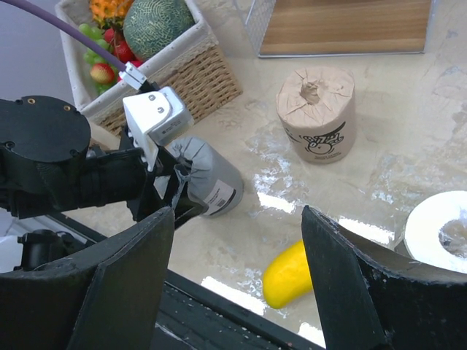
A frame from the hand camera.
In a left-to-right scan of the image, is the tan printed roll at pixel (x=315, y=100) met before or after the midpoint?
=> after
If I rotate the picture 90 degrees clockwise, is the gripper above or below the yellow mango?
=> above
Reading the scene left to right like a line of text, which comes first, the grey paper towel roll at pixel (x=216, y=182) or the tan printed roll at pixel (x=315, y=100)?
=> the grey paper towel roll
If a loop walks image rows from top to bottom, which of the tan printed roll at pixel (x=315, y=100) or the yellow mango does it hit first?
=> the tan printed roll
